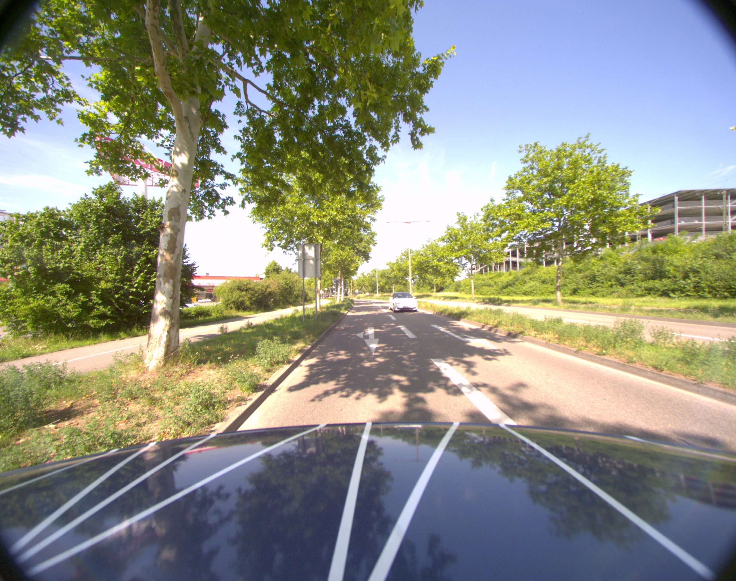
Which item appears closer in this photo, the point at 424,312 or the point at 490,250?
the point at 424,312

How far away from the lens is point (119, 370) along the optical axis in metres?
5.19

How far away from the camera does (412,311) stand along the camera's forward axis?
20.8 m

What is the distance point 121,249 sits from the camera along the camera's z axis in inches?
462

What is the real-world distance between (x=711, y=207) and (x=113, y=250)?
9651cm

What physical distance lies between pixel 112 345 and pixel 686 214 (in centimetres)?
9874

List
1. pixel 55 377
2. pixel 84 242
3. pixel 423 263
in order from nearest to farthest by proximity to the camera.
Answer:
1. pixel 55 377
2. pixel 84 242
3. pixel 423 263

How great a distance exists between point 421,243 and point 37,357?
167 feet

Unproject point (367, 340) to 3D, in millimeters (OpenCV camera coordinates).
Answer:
(-86, 1650, 9168)

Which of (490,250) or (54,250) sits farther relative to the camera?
(490,250)

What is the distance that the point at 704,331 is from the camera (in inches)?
357

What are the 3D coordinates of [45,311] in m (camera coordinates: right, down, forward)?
(-10.54, 0.59, 8.39)

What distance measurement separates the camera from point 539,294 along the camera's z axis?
1442 inches

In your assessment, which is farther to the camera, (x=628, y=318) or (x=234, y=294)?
(x=234, y=294)

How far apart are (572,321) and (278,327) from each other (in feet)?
46.7

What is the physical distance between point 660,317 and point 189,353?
17822mm

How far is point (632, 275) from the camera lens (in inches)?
1059

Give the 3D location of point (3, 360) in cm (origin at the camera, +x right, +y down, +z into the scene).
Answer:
(-959, 177, 678)

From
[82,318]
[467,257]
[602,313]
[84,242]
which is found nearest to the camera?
[82,318]

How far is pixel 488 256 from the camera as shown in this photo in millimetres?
33617

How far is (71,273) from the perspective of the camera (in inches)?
389

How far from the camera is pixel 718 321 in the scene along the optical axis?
9.82 metres

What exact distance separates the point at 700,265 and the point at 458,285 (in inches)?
2266
